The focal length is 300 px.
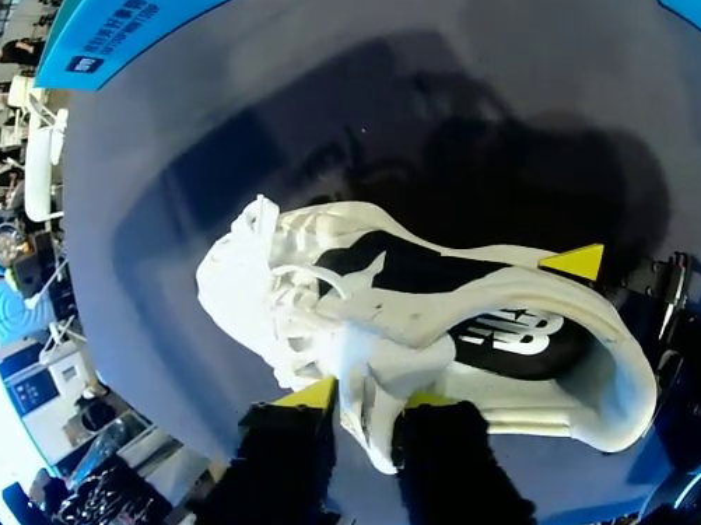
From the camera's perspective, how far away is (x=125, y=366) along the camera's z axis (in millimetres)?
423

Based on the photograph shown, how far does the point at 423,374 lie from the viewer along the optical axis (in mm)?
96

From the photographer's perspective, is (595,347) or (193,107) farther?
(193,107)

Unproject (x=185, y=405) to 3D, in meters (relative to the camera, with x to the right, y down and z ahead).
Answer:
(-0.253, 0.214, 0.359)

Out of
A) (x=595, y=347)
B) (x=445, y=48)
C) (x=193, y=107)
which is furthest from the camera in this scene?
(x=193, y=107)

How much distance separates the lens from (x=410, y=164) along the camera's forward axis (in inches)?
7.29

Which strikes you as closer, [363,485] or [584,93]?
[584,93]

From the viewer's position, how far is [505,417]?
0.116 meters

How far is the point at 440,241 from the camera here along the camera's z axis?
0.624 ft

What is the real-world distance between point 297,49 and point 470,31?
0.133 metres

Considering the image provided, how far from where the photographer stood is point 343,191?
0.671 feet

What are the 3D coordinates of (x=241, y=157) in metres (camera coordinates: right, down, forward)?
(-0.093, -0.088, 0.227)

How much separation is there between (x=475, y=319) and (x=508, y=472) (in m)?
0.207

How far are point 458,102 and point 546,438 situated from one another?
29.1 cm

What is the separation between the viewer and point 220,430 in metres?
0.341

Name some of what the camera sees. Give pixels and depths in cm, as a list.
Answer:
- dark insole [484,326]: 15.5 cm

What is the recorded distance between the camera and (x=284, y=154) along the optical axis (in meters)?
0.214

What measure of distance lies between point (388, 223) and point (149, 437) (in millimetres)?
1631
